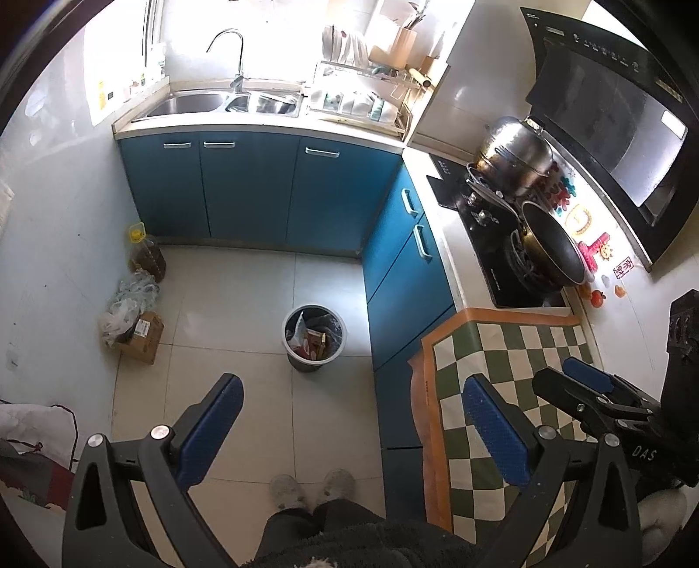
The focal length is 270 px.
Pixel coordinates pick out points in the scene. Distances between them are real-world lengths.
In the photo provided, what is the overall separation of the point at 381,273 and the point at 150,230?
4.077 ft

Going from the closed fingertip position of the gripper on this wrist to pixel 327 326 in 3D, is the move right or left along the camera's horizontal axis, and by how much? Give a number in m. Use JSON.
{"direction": "left", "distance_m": 0.097}

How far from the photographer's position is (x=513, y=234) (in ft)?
2.25

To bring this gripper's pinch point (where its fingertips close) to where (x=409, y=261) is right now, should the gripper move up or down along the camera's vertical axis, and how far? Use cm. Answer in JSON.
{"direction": "up", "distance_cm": 15.7}

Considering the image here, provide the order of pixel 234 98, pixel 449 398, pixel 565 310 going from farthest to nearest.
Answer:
pixel 234 98
pixel 565 310
pixel 449 398

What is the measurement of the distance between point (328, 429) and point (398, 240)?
82.5cm

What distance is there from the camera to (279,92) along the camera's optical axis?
100.3 cm

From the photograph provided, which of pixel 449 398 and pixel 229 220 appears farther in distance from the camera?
pixel 229 220

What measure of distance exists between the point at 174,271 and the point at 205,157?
2.105 feet

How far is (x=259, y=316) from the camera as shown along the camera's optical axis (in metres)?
1.21

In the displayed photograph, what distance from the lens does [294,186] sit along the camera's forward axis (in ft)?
3.46

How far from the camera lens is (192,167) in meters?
0.88

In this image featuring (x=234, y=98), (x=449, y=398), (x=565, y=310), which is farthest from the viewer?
(x=234, y=98)

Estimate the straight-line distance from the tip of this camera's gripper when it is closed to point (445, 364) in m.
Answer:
0.52

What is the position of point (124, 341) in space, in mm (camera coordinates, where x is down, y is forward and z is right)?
(183, 796, -934)

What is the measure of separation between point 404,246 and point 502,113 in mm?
752

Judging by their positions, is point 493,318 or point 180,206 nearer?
point 493,318

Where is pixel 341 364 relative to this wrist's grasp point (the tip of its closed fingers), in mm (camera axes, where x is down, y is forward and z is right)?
(273, 1081, -46)

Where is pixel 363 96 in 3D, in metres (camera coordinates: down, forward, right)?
(-0.777, 0.821, 0.046)

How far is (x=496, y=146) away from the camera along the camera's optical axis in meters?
0.72

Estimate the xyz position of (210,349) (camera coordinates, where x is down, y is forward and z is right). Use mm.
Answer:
(232, 1063, -628)

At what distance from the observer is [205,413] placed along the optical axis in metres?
0.08

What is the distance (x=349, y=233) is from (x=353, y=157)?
1.497 ft

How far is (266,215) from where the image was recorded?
117.6 cm

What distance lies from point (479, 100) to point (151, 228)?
1.67 meters

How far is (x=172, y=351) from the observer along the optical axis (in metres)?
0.99

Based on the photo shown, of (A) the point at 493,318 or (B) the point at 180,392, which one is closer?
(A) the point at 493,318
